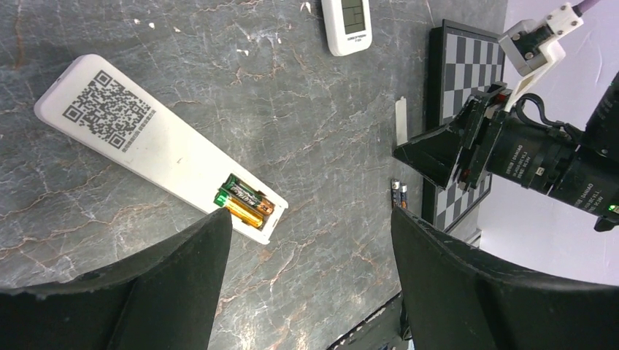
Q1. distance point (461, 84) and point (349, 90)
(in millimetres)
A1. 245 millimetres

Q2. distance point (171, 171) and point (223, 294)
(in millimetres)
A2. 109 millimetres

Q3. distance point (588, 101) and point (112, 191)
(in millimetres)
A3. 780 millimetres

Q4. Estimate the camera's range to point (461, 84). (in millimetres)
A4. 455 millimetres

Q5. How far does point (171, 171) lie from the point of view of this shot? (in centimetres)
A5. 16.5 centimetres

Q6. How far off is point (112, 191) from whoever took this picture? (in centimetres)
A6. 16.4 centimetres

